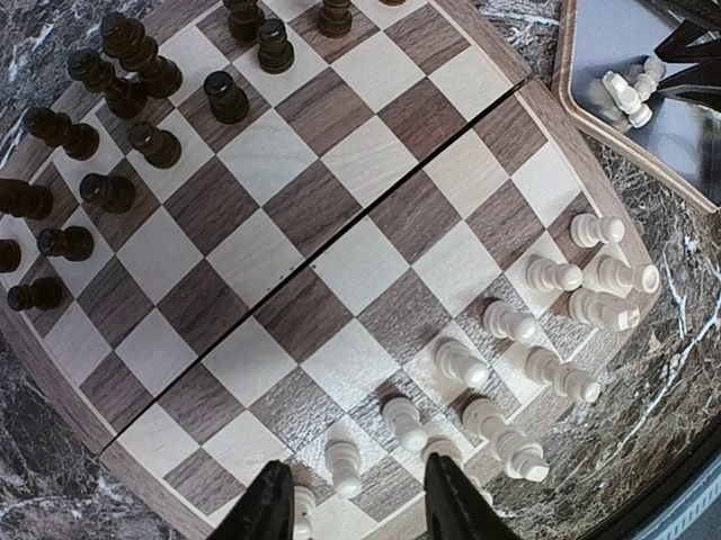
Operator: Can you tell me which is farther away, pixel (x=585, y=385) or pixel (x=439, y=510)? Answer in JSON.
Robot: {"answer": "pixel (x=585, y=385)"}
